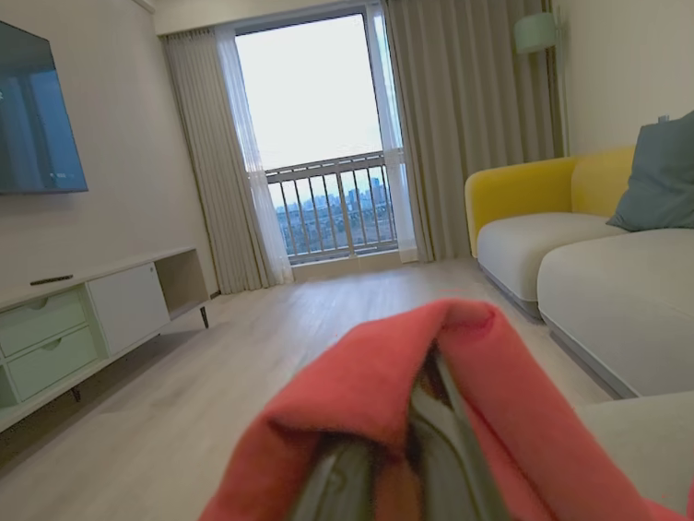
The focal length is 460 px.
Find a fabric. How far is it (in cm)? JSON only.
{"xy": [480, 115], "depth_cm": 354.4}
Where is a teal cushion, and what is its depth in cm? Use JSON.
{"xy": [676, 178], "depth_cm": 155.4}
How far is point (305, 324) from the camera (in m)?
2.46
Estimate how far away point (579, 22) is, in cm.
299.3
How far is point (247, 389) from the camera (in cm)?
171.6
